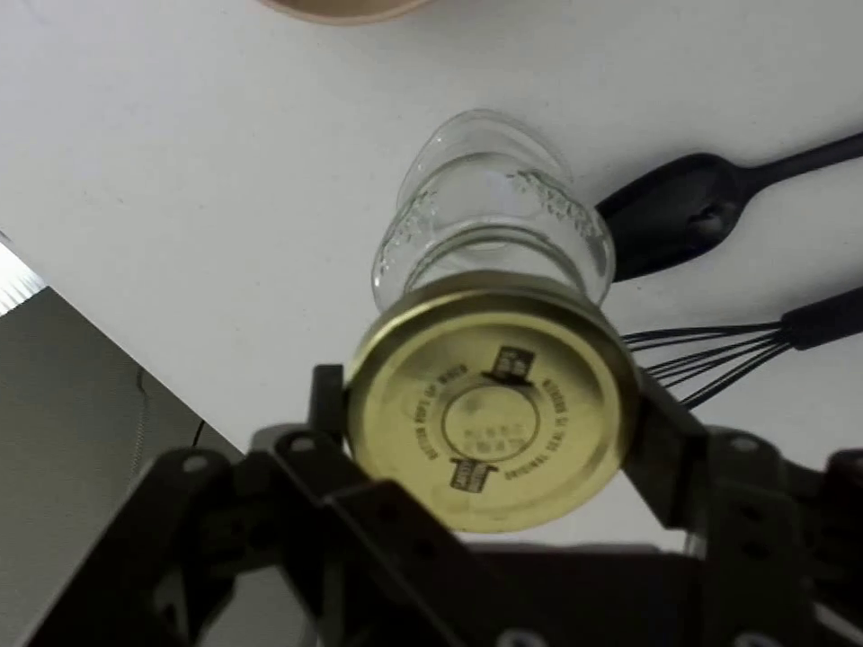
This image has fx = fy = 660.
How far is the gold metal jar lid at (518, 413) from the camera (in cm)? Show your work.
Real span ≈ 6.6 cm
Edge pixels: (377, 321), (612, 475)
Span in pixels = √((612 - 377)² + (475 - 321)²) = 281 px
Distance from the camera = focal length · real span / span in pixels = 660 · 6.6 / 281 = 15.5 cm
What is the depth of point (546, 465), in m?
0.153
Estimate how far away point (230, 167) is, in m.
0.379
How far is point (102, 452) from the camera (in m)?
0.866
